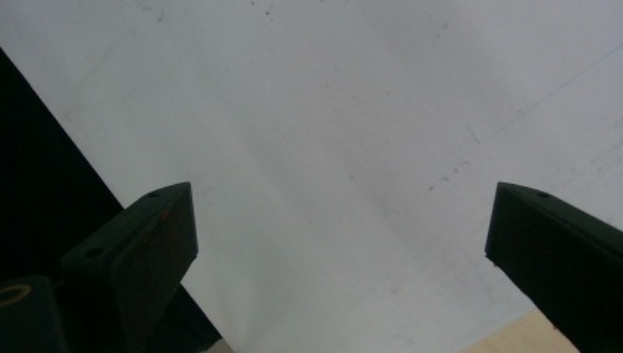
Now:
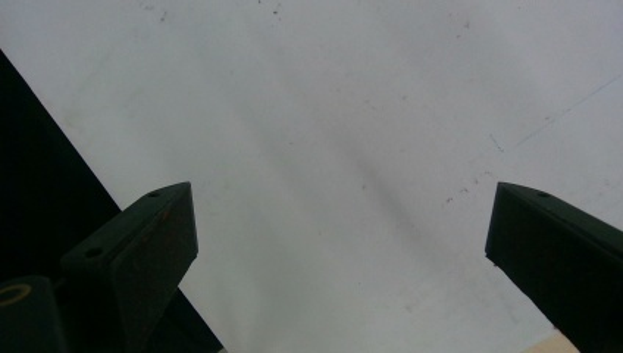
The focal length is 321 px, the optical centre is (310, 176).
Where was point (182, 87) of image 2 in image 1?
[179, 84]
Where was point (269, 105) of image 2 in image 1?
[262, 100]
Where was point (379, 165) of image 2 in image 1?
[366, 156]
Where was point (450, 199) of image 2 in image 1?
[432, 187]
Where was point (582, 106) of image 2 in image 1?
[550, 100]
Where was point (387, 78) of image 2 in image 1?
[372, 75]
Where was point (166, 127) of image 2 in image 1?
[163, 122]
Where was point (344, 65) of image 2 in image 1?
[332, 62]
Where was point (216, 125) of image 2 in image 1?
[212, 120]
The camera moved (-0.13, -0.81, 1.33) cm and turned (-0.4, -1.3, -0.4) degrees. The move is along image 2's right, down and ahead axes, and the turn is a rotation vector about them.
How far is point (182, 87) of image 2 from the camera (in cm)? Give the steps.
Match in image 1: (179, 84)
Lens distortion: small
Corrected for the turn = (179, 84) rotated by (0.4, 1.3, 0.4) degrees = (188, 82)
Shift in x = 188 - 182 = 6 px, too small to triangulate
Depth by eye ~ 23.2 cm
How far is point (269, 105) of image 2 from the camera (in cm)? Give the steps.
Match in image 1: (262, 100)
Lens distortion: small
Corrected for the turn = (262, 100) rotated by (0.4, 1.3, 0.4) degrees = (270, 98)
Shift in y = 98 - 105 = -7 px, too small to triangulate
Depth by eye ~ 22.4 cm
